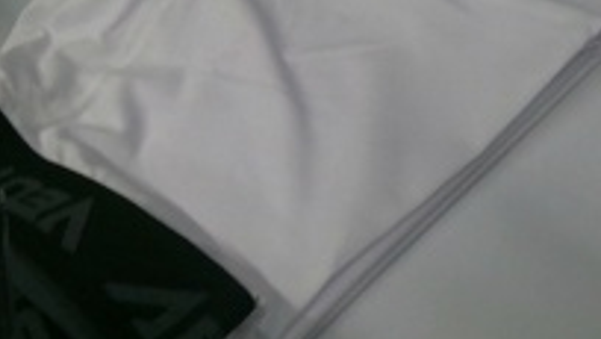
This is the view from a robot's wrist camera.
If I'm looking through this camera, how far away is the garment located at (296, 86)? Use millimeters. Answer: 239 millimeters
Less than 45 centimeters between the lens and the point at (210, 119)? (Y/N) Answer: Y
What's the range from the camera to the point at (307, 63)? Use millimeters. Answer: 245 millimeters
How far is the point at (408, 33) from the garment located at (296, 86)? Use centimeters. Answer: 4.7 centimeters
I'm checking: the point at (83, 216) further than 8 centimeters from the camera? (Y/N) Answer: Y
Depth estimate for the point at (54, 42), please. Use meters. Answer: 0.293 meters
